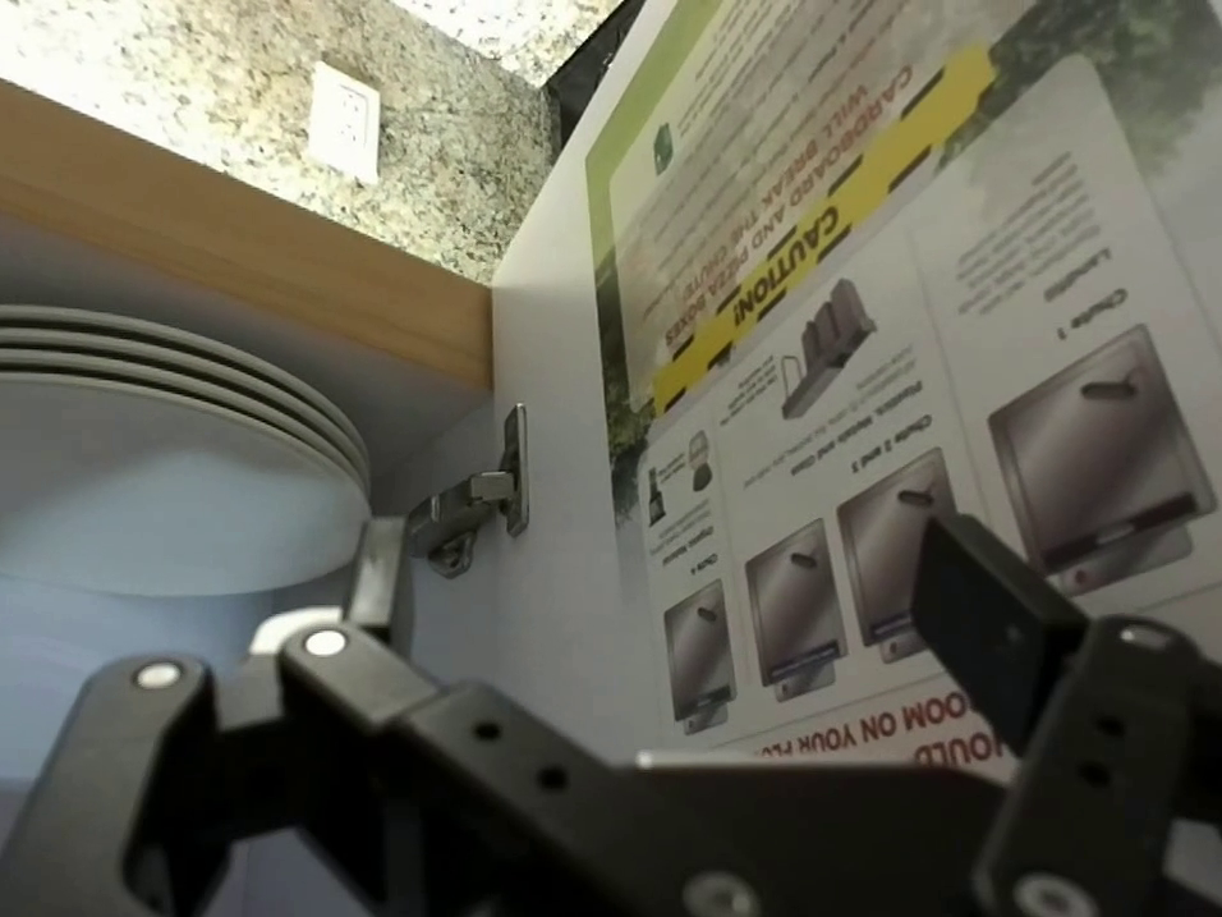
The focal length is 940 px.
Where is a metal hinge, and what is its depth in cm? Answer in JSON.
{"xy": [448, 519], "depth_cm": 47.0}
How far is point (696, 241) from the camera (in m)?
0.34
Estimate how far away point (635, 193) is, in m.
0.39
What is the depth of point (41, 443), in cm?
42.3
